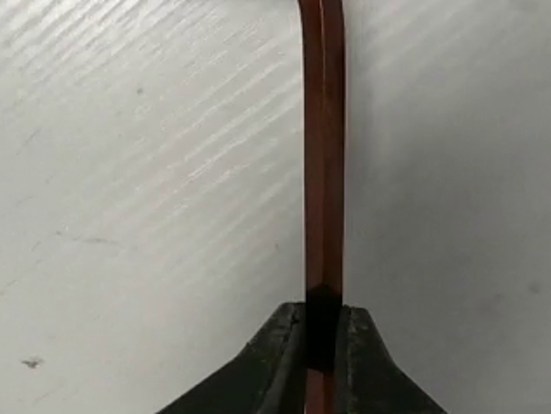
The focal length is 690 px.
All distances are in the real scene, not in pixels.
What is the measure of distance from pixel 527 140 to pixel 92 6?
0.10 m

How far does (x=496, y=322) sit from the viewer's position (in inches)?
6.49

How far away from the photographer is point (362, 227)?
0.524 ft

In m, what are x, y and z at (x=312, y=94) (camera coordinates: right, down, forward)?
(0.008, -0.024, 0.147)

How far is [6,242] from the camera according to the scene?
0.17 metres

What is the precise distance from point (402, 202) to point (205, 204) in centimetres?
4.5

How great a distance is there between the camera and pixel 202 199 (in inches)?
6.29

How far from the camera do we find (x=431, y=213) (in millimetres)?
158

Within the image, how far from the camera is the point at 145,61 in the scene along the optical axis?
0.15 meters

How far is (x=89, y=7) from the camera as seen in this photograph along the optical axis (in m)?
0.15

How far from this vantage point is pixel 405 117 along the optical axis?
0.15 m

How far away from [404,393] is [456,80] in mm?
82

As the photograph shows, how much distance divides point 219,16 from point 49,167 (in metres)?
0.05

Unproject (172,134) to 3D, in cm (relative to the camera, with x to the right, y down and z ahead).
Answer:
(-2.2, -1.6, 15.6)

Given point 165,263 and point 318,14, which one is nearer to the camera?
point 318,14

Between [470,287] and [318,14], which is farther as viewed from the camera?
[470,287]
